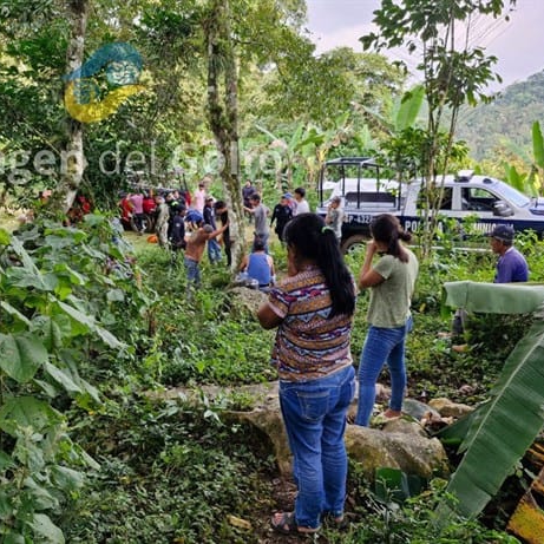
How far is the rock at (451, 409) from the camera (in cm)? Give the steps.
Endpoints: (430, 400), (469, 413)
True size ≈ 33.2 cm
Apparent size = √((469 - 430)² + (413 - 400)²) = 41 px
Focal length ≈ 540 px
Distance = focal length · true size / apparent size = 540 · 33.2 / 41 = 437.3 cm
